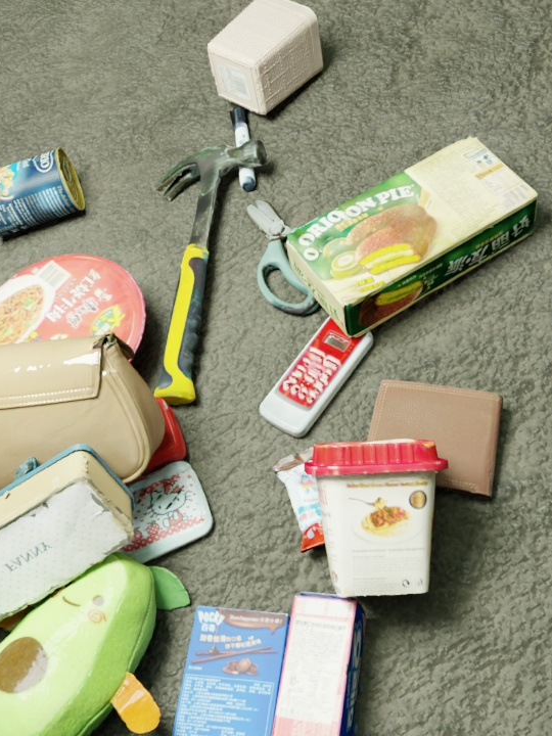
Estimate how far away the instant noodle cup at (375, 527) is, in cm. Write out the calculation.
Endpoints: (375, 441), (375, 596)
True span ≈ 13.2 cm
Apparent span = 596 − 441 = 155 px
Focal length ≈ 940 px
Depth = focal length × true span ÷ apparent span = 940 × 13.2 ÷ 155 = 80.1 cm
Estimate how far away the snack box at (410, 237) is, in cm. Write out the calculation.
Endpoints: (311, 293), (515, 172)
True span ≈ 24.5 cm
Apparent span = √((515 − 311)² + (293 − 172)²) = 237 px
Depth = focal length × true span ÷ apparent span = 940 × 24.5 ÷ 237 = 97.2 cm
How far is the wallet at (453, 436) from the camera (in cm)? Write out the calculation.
Endpoints: (369, 427), (497, 445)
True span ≈ 12.1 cm
Apparent span = √((497 − 369)² + (445 − 427)²) = 129 px
Depth = focal length × true span ÷ apparent span = 940 × 12.1 ÷ 129 = 88.2 cm
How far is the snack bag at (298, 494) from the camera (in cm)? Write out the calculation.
Endpoints: (290, 455), (322, 546)
True span ≈ 8.9 cm
Apparent span = √((322 − 290)² + (546 − 455)²) = 96 px
Depth = focal length × true span ÷ apparent span = 940 × 8.9 ÷ 96 = 87.1 cm
